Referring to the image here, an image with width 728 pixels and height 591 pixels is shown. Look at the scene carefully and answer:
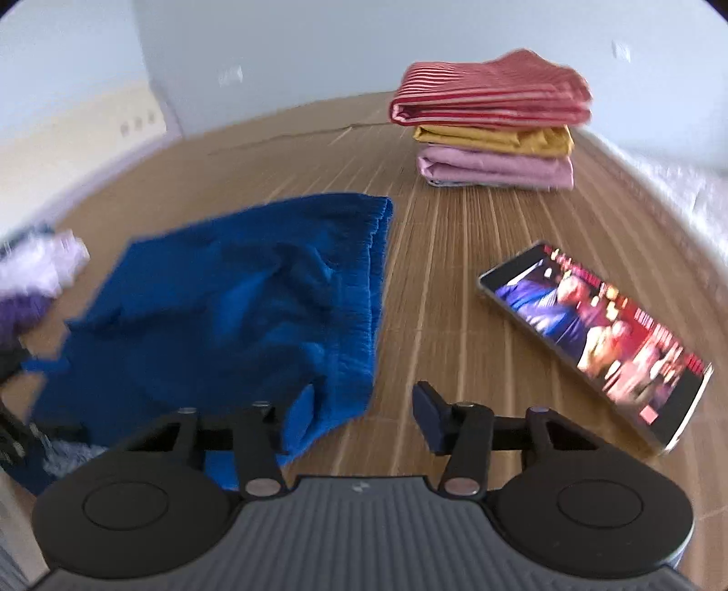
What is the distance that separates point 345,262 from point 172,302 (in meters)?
0.157

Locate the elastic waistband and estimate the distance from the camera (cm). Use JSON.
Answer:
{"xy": [373, 282], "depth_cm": 24.1}

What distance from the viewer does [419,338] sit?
0.665 feet

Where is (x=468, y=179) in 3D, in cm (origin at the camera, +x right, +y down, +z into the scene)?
(11.5, -13.5, 32.9)

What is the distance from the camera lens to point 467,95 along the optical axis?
0.272 m

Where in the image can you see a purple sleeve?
(22,312)

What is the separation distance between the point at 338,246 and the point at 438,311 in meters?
0.099

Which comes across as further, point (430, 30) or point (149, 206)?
point (430, 30)

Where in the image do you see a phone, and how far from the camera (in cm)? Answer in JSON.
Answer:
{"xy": [596, 346], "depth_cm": 15.7}

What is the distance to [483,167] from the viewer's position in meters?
0.315

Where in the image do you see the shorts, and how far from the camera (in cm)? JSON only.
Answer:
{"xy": [228, 309], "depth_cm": 23.6}

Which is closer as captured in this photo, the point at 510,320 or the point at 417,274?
the point at 510,320

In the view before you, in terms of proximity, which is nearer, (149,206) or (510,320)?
(510,320)

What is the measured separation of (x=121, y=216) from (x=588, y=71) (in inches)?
75.97

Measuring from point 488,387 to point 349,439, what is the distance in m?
0.078

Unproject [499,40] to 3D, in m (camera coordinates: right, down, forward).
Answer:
(0.641, -1.228, 1.100)

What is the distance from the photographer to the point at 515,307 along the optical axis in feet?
0.624

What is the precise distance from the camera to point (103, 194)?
1053 millimetres

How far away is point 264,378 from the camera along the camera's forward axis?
0.160 m

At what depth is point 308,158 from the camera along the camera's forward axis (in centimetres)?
56.1

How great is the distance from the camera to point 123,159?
1431mm
